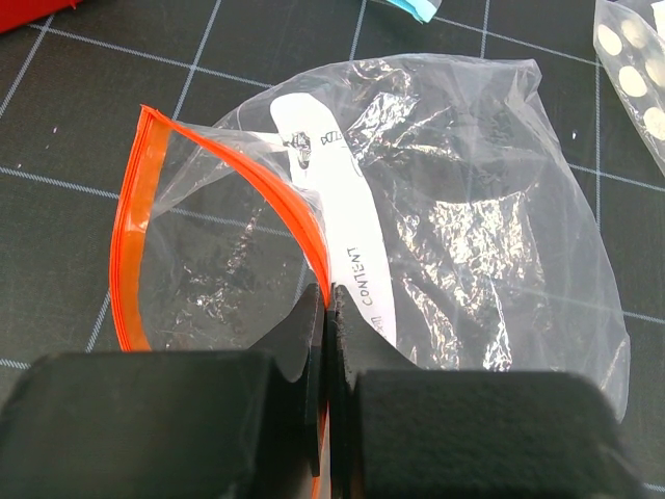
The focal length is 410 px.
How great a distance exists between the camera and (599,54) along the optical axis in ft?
1.09

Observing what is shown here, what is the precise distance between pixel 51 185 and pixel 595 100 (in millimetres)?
412

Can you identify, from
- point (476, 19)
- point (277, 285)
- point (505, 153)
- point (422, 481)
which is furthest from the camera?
point (476, 19)

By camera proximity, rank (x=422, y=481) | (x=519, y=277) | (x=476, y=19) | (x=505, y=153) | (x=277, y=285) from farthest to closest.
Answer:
(x=476, y=19) > (x=505, y=153) > (x=519, y=277) > (x=277, y=285) > (x=422, y=481)

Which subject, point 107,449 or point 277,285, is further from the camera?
point 277,285

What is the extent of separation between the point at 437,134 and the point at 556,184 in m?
0.10

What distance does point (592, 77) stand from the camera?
0.34 metres

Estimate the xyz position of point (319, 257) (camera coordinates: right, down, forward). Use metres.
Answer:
(-0.005, 0.003, 0.131)

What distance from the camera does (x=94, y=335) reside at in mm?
232

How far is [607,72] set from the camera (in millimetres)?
335

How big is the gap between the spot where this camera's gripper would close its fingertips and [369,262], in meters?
0.02

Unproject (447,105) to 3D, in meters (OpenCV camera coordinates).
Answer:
(0.084, -0.106, 0.300)

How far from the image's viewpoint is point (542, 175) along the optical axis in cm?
30.2

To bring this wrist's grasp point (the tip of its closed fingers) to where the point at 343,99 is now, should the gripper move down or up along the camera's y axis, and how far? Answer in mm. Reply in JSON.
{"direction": "up", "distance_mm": 122}

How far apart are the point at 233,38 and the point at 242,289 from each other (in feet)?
0.62

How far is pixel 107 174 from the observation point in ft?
0.85

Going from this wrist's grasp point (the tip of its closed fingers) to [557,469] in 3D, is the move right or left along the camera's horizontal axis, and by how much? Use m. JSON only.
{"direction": "right", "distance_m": 0.019}

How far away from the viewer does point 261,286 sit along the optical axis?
255mm

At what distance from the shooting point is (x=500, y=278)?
0.904 ft

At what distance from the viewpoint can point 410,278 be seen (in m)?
0.27

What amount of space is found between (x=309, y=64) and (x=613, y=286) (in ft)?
0.90

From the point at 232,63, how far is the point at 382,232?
0.17 metres

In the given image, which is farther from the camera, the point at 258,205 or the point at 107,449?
the point at 258,205

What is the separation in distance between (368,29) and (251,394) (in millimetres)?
345

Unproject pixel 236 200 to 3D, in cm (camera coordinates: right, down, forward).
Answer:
(-6.4, -3.2, 26.6)

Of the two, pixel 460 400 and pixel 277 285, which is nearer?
pixel 460 400

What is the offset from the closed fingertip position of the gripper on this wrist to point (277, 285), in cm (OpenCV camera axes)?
(-3.2, 0.5, 10.6)
